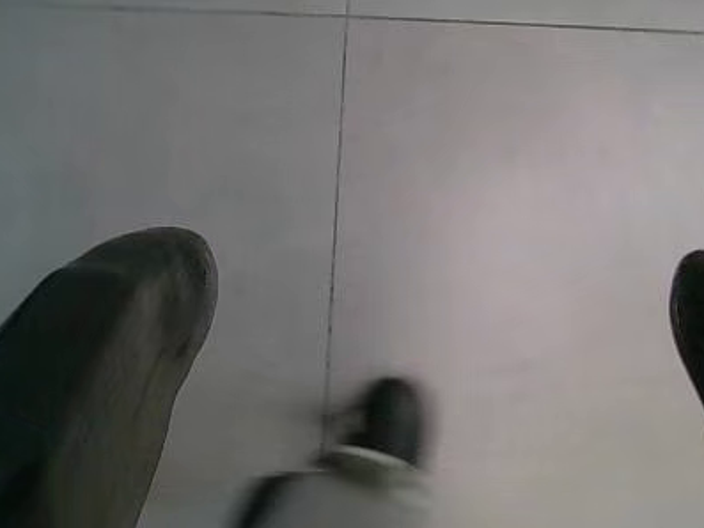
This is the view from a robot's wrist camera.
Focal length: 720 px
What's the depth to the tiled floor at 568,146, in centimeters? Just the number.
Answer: 64.2
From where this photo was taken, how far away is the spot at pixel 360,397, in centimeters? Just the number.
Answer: 65.0
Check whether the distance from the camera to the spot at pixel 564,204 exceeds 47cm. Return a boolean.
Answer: true
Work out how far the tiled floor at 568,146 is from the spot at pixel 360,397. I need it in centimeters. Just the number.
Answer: 29.5
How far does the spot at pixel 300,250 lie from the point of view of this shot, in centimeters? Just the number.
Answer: 65.8
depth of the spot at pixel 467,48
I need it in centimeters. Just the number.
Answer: 64.8
